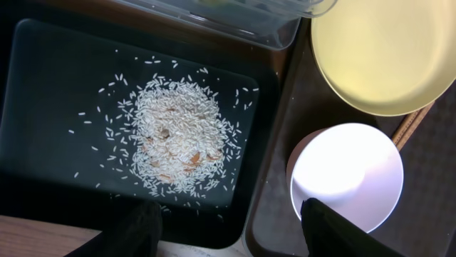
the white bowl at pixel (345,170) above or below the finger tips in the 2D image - above
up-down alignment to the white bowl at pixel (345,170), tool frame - 4 in down
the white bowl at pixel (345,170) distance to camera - 11 in
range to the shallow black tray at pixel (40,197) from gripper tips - 10 in
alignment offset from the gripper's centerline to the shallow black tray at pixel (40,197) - 8 in to the left; 4 in down
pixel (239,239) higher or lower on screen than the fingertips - lower
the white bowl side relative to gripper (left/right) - right
